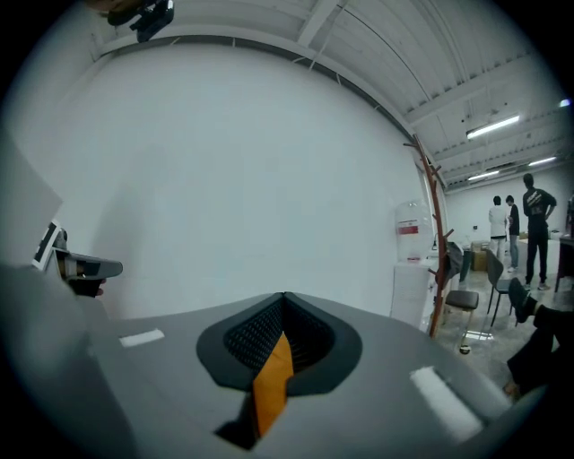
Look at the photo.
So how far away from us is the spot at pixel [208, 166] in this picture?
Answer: 47.5cm
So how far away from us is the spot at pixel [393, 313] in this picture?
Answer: 83.8cm
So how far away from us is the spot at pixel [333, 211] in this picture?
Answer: 68.5cm
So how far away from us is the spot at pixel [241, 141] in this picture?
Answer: 53.8cm
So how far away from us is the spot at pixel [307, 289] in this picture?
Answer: 57.8cm
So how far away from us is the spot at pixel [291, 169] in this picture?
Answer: 61.5cm
